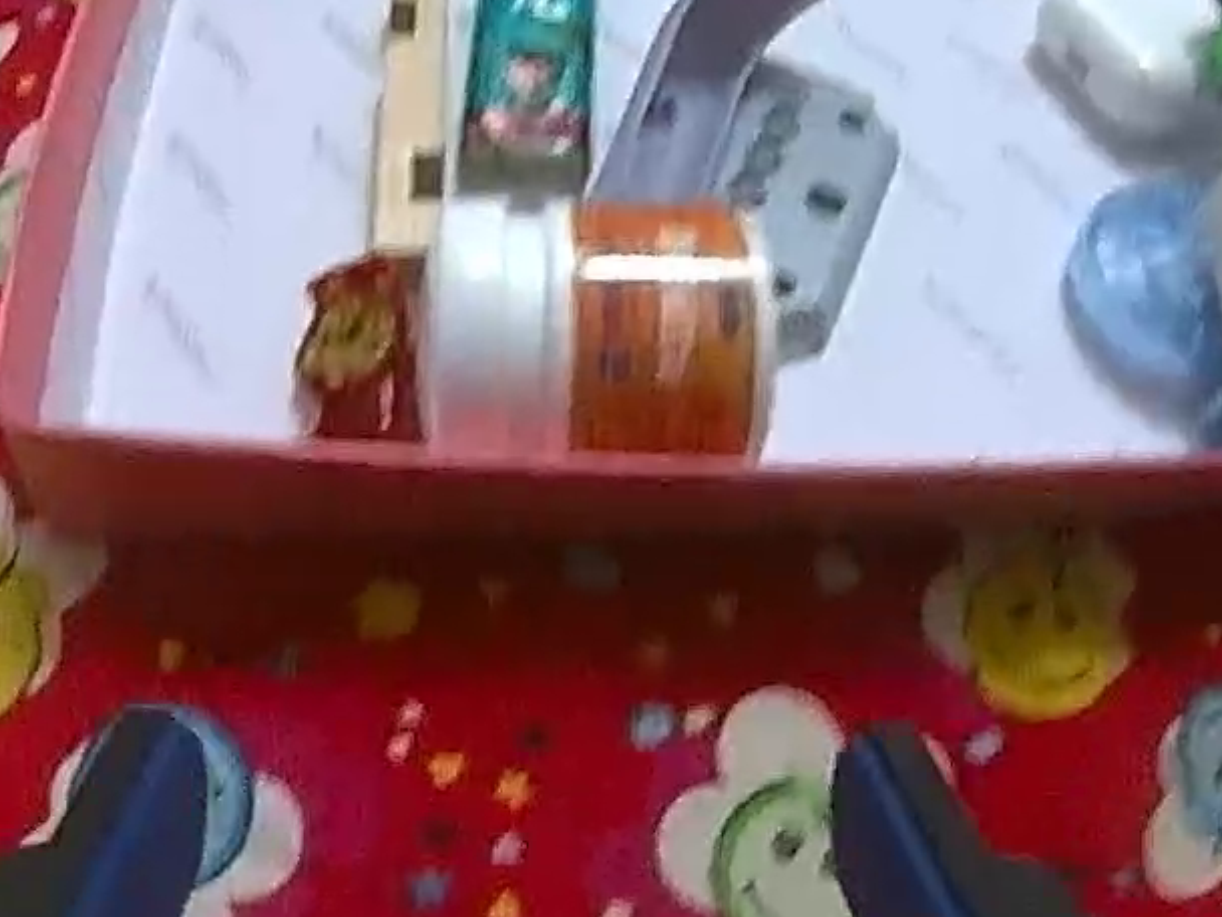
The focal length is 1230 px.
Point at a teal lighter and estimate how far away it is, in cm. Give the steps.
Pixel: (529, 35)
Opposite edges: (472, 46), (594, 50)
Span in pixels = √((594 - 472)² + (50 - 46)²) = 122 px
Real span ≈ 2.3 cm
Distance from the camera = focal length · real span / span in pixels = 1230 · 2.3 / 122 = 23.2 cm
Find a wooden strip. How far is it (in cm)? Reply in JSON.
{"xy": [413, 113], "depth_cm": 20.9}
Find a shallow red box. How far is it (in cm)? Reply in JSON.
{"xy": [762, 481], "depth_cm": 15.1}
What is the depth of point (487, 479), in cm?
15.0
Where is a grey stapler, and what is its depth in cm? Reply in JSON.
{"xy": [720, 65], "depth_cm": 21.4}
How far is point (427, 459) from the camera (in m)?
0.147
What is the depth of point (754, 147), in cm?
21.2
